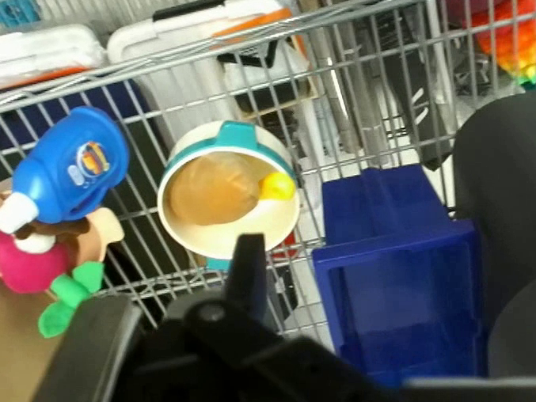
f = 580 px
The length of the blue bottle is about 117 mm.
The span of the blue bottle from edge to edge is 70 mm.
